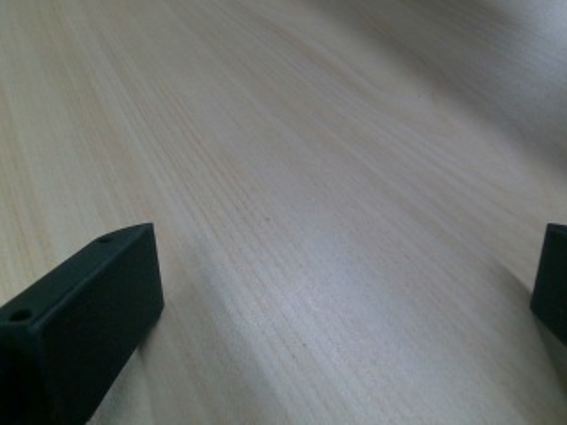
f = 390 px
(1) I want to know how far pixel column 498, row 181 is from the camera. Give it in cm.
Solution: 16.7 cm.
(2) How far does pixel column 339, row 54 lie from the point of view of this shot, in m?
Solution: 0.236 m.
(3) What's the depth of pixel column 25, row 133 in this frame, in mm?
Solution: 190 mm.
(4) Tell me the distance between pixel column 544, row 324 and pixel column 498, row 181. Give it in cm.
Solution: 6.8 cm.
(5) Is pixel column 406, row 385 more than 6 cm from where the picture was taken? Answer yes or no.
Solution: Yes.
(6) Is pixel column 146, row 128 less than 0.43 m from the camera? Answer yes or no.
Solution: Yes.
